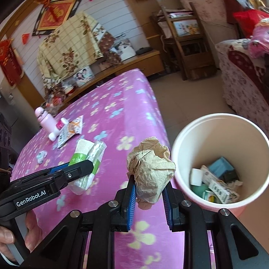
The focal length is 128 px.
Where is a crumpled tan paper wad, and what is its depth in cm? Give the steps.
Pixel: (150, 168)
Endpoints: (134, 177), (175, 164)
Apparent span = sqrt((175 - 134)^2 + (177 - 164)^2) = 43 px
True span: about 3.4 cm
Depth = focal length * true span / apparent span = 128 * 3.4 / 43 = 10.1 cm
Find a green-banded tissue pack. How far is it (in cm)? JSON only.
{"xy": [89, 157], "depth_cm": 16.6}
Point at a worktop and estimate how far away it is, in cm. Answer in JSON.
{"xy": [112, 115], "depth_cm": 37.1}
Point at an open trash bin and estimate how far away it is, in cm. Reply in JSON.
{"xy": [224, 128], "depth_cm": 34.1}
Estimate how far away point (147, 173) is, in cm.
9.4
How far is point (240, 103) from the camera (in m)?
0.588
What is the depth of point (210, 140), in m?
0.396
